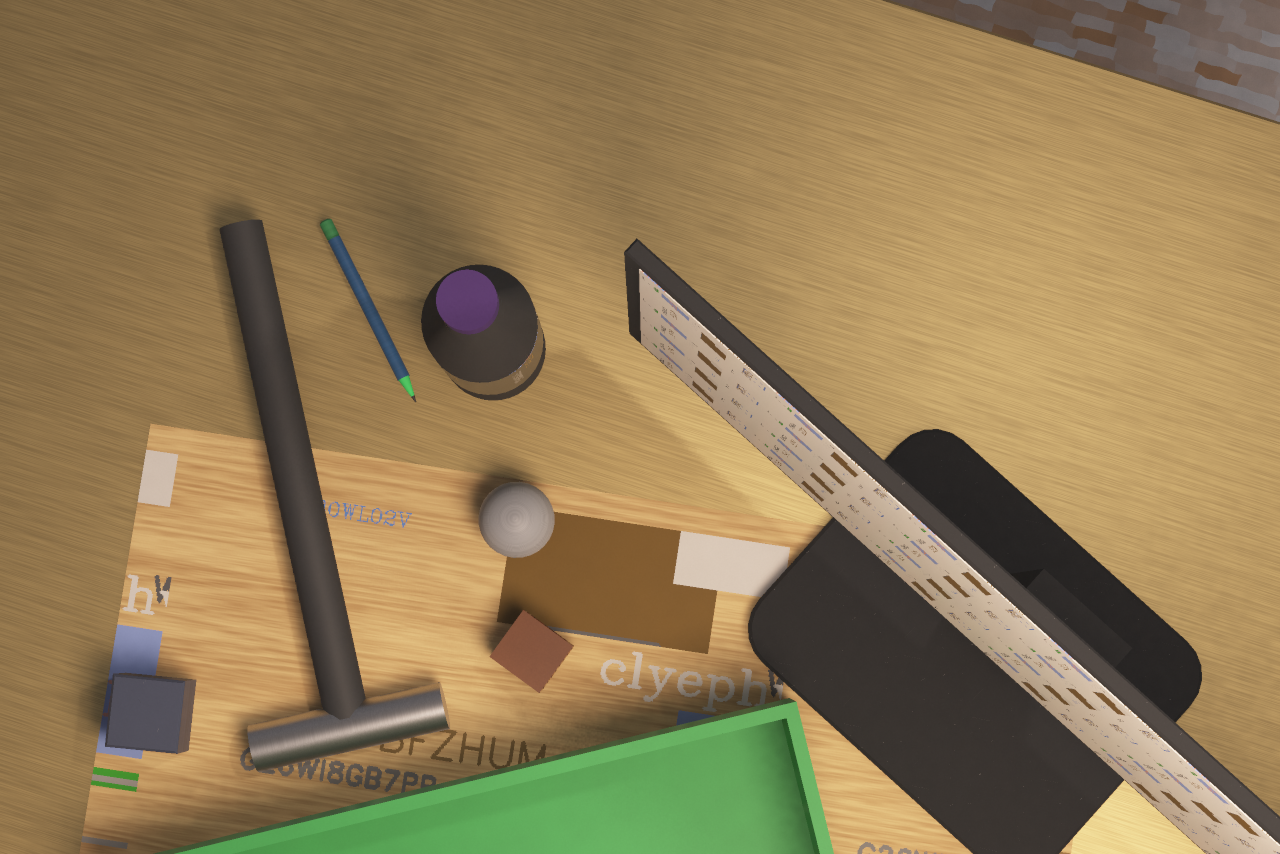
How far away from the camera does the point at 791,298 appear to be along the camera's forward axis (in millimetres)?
1567

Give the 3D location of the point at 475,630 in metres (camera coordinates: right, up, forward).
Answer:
(-0.093, -0.116, 1.553)

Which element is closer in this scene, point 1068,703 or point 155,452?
point 1068,703

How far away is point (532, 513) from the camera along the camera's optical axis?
4.978 feet

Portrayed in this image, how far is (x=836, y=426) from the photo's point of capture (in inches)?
44.97

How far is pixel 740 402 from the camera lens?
1308mm

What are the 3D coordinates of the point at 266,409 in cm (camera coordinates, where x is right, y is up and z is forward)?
(-21.0, 1.0, 153.9)

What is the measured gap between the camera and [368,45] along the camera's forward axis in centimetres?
157.9

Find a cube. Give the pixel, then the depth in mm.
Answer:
(150,713), 1510 mm

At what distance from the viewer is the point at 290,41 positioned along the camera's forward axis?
157.9cm

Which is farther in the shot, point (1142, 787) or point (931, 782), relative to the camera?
point (931, 782)

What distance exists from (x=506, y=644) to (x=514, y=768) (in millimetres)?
71

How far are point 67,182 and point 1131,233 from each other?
61.2cm

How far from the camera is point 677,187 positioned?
61.88 inches

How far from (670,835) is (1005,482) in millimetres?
275

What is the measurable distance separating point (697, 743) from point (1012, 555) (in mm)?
207

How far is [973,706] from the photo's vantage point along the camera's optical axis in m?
1.539

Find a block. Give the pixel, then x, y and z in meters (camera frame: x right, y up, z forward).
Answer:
[531, 651], at (-0.060, -0.125, 1.524)
